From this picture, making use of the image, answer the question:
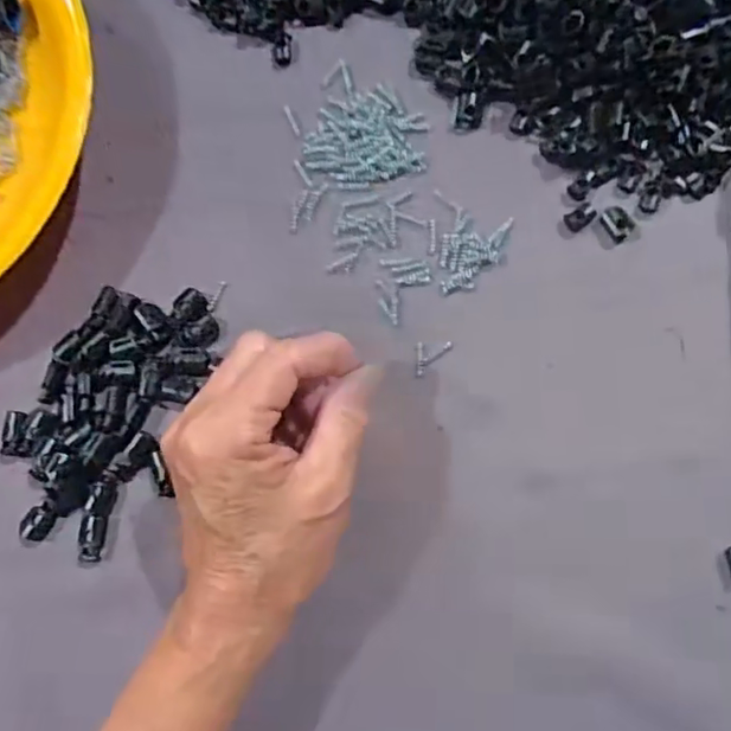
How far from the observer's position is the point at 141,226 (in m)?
0.36

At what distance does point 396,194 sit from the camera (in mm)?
340

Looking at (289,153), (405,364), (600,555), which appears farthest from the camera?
(289,153)

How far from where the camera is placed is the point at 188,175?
1.176ft

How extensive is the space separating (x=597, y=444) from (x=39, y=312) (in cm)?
27.3

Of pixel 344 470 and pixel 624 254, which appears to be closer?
pixel 344 470

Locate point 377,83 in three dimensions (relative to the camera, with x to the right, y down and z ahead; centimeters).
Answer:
(0.6, -13.9, 35.4)

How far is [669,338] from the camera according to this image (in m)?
0.31

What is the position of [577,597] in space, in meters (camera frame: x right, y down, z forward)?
(0.089, 0.097, 0.276)

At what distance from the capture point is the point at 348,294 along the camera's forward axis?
1.079ft

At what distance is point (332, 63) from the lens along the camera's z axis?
14.23 inches

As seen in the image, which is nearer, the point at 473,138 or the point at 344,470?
the point at 344,470

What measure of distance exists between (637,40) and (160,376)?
0.27 meters

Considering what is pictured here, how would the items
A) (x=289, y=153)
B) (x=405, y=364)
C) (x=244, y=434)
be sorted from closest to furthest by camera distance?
1. (x=244, y=434)
2. (x=405, y=364)
3. (x=289, y=153)

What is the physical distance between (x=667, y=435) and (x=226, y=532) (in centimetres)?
19.1

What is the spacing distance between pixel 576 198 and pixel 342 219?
0.365 ft

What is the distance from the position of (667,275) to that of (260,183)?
200 mm

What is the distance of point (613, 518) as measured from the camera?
0.928 feet

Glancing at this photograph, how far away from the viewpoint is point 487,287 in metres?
0.32

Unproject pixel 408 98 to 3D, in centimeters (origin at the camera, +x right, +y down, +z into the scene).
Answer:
(2.1, -13.0, 35.0)

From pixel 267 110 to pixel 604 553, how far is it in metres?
0.27

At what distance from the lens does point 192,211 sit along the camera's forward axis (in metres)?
0.35

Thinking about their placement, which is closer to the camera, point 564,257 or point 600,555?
point 600,555
